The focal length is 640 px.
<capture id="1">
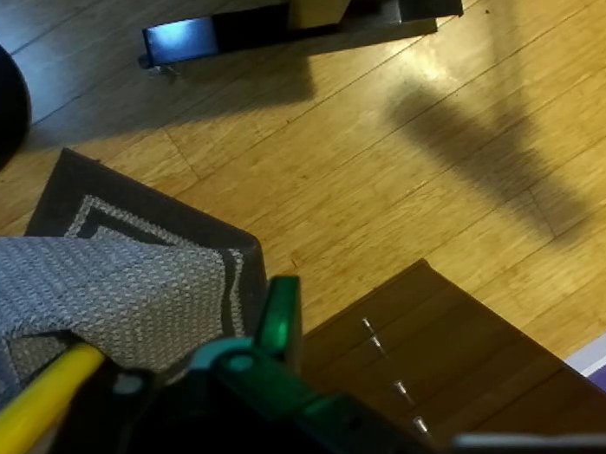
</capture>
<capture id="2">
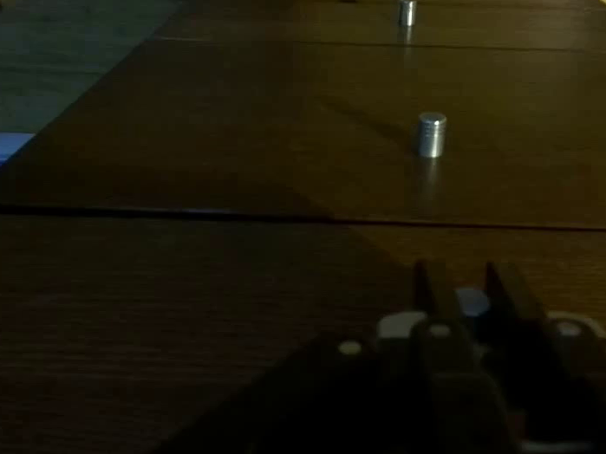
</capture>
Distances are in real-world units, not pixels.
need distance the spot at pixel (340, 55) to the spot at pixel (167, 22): approx 0.15 metres
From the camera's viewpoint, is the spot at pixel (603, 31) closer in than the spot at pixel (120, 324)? No.
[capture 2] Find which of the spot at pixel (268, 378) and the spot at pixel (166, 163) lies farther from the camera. It's the spot at pixel (166, 163).
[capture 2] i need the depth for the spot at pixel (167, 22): About 0.47 metres.
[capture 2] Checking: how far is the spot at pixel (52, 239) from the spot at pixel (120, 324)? Around 0.06 metres.
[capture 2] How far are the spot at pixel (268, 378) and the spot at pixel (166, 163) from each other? It's about 0.17 metres.
